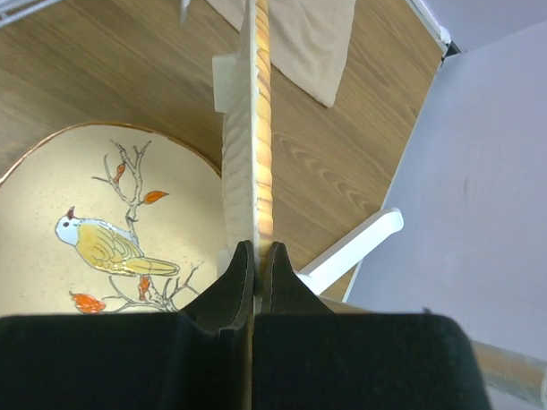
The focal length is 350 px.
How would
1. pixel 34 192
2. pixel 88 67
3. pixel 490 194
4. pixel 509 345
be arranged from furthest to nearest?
pixel 490 194, pixel 509 345, pixel 88 67, pixel 34 192

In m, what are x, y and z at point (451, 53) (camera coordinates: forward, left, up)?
(0.583, -0.302, 0.257)

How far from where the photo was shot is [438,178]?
48.6 cm

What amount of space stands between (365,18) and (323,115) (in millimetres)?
153

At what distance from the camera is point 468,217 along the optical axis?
0.427 metres

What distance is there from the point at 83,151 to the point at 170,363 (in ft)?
0.913

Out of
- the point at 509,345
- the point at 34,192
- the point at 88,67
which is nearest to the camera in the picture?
the point at 34,192

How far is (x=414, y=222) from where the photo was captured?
48.1 cm

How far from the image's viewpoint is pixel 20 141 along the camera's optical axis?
0.264 meters

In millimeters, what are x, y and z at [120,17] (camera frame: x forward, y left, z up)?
(298, 131, 160)

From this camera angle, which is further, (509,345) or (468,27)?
(468,27)

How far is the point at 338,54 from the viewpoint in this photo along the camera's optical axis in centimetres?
42.3

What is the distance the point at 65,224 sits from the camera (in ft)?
0.891

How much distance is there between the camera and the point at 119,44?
298 millimetres

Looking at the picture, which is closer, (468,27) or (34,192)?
(34,192)

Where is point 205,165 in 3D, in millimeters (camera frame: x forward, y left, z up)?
(314, 60, 36)

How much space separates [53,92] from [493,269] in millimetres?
453

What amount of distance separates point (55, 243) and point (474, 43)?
0.635 m

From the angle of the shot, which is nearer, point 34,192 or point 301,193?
point 34,192

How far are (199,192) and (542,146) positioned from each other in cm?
39.3

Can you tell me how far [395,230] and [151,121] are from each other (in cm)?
31.7

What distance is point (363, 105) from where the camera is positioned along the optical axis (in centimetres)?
45.1

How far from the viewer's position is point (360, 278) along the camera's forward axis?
500 millimetres
